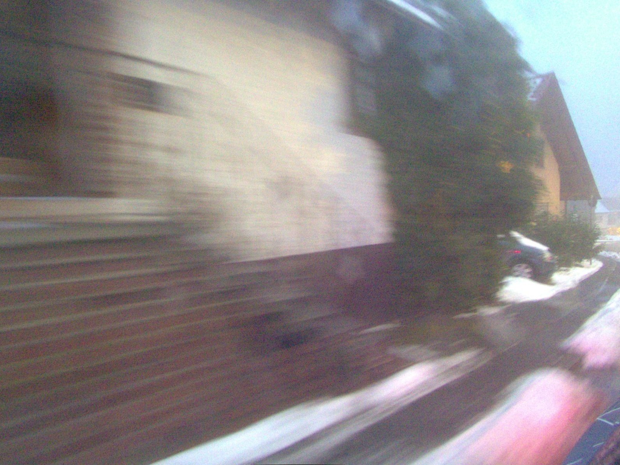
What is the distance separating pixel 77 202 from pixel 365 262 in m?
3.37

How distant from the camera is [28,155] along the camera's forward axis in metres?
3.62

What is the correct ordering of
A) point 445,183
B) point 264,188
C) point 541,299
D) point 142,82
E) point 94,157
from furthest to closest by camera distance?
point 541,299 → point 445,183 → point 264,188 → point 94,157 → point 142,82

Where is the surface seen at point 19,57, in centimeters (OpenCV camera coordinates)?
(-138, -80, 179)

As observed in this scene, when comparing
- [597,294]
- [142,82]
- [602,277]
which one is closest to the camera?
[142,82]

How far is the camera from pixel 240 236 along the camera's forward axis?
3.90 meters

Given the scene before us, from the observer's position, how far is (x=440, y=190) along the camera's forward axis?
5353mm

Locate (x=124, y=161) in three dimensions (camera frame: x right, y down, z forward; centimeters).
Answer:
(-156, -58, 319)

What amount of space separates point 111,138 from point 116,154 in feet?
0.42

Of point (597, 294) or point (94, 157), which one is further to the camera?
point (597, 294)

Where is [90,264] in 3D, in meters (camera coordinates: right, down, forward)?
(-1.12, 0.15, 1.94)

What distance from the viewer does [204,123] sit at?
364 centimetres

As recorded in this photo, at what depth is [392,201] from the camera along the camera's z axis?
5.36 meters

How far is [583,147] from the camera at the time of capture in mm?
17769

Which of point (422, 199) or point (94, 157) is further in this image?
point (422, 199)

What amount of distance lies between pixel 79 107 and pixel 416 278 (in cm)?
441

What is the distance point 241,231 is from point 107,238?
199cm

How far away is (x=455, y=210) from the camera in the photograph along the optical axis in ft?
18.7

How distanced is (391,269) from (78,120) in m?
4.06

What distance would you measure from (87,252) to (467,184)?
508 cm

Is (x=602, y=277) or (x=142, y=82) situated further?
(x=602, y=277)

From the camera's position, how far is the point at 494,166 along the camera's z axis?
18.5ft

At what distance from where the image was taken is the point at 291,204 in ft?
14.3
